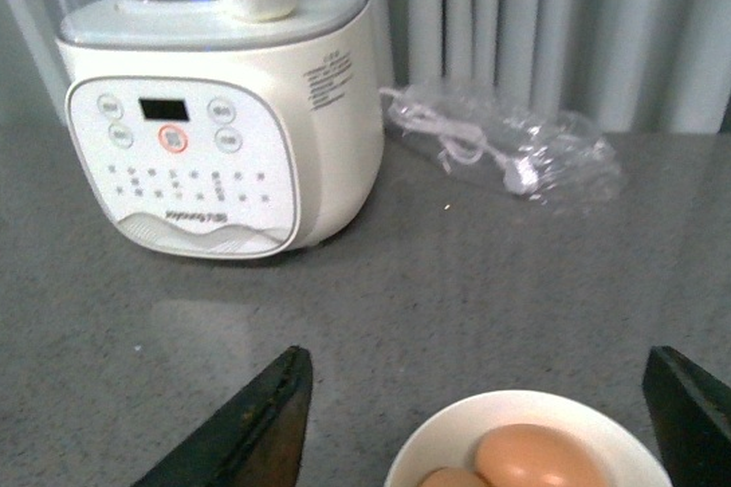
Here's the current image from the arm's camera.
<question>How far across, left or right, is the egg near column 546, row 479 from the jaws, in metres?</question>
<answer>Right by 0.043 metres</answer>
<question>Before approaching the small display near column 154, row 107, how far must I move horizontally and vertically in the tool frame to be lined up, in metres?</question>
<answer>Left by 0.176 metres, then down by 0.022 metres</answer>
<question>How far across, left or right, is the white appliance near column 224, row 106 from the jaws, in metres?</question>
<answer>Left by 0.130 metres</answer>
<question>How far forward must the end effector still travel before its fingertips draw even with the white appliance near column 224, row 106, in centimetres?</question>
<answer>About 24.1 centimetres</answer>
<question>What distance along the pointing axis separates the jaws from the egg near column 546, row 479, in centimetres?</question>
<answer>About 6.9 centimetres</answer>
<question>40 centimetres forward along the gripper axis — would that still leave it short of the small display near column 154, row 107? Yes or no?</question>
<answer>No</answer>
